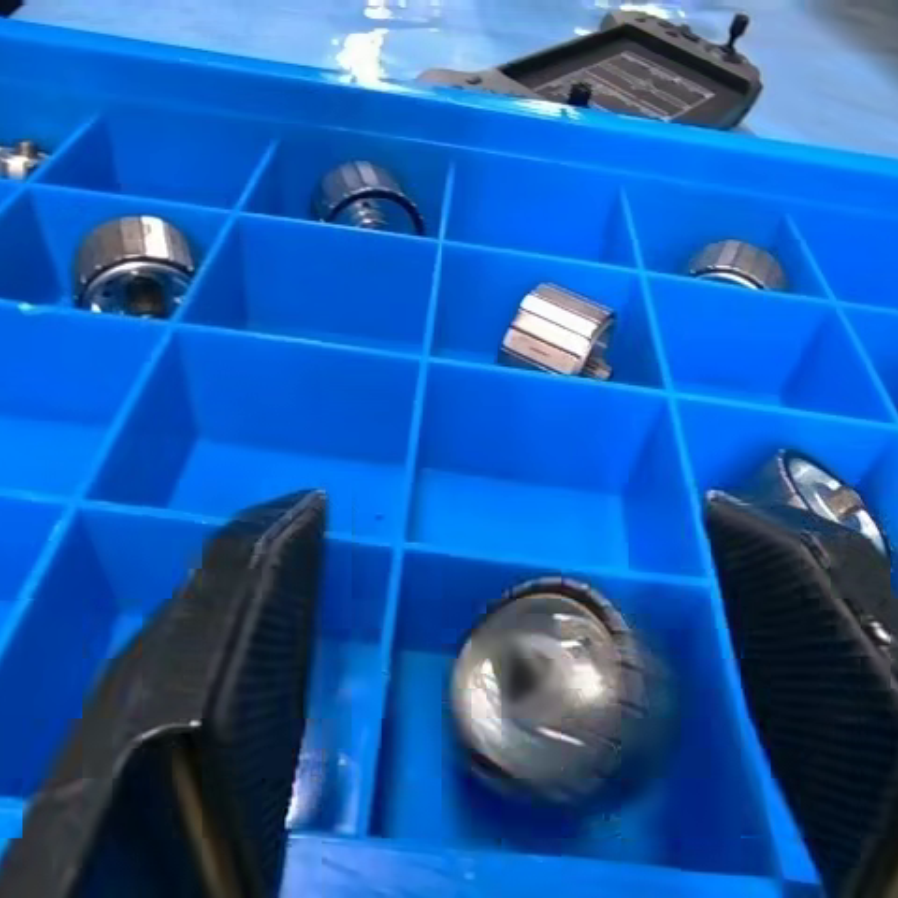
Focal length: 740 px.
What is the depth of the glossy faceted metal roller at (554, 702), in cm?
10.9
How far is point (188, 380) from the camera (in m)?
0.17
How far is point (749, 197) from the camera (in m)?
0.22
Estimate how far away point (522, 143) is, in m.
0.21
